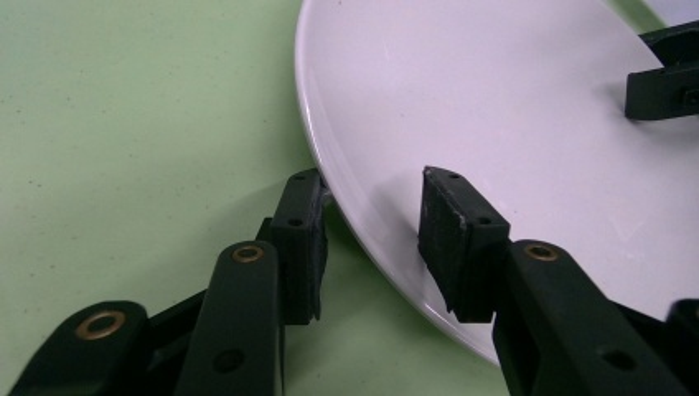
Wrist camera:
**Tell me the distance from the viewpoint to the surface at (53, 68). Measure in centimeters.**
10.6 cm.

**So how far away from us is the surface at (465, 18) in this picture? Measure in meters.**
0.167 m.

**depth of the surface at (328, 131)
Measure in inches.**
4.2 in.

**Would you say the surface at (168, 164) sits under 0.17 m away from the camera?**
Yep.

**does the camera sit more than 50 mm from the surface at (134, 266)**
Yep.

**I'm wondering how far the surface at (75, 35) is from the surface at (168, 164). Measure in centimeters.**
5.4 cm.

